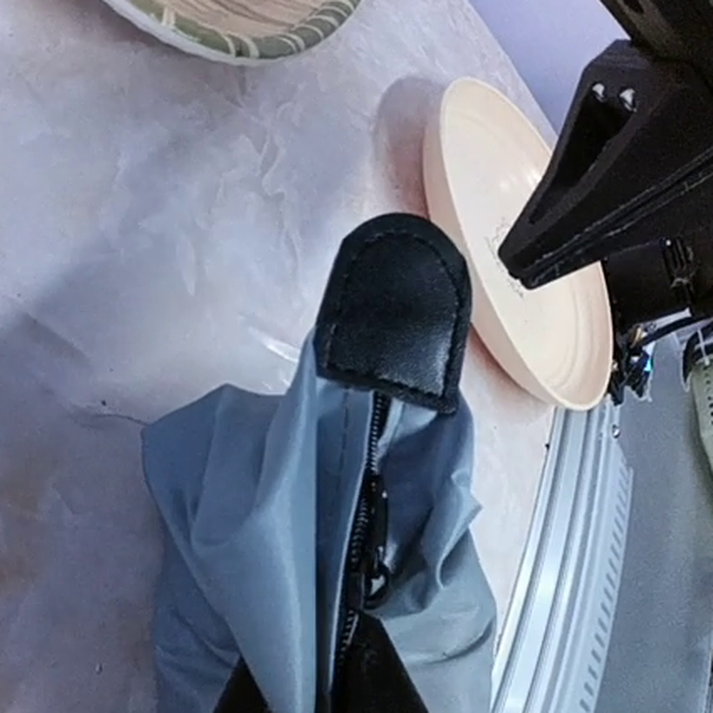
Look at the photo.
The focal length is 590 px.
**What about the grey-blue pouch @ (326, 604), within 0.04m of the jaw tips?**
yep

